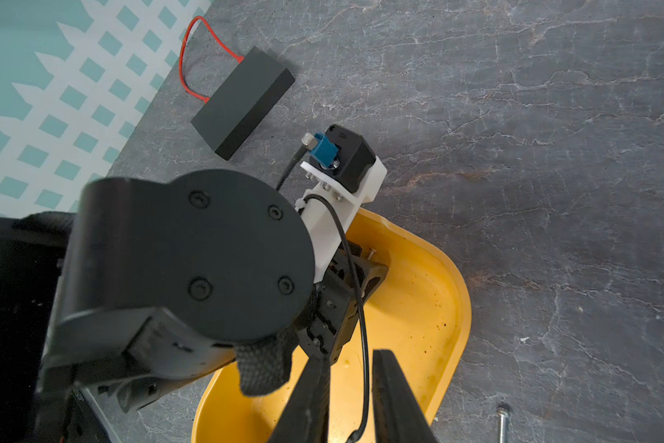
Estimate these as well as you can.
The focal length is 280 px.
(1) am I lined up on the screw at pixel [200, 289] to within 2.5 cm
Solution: Nope
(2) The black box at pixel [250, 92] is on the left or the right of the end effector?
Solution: Left
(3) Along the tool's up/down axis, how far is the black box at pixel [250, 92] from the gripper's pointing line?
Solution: Up 5.6 cm
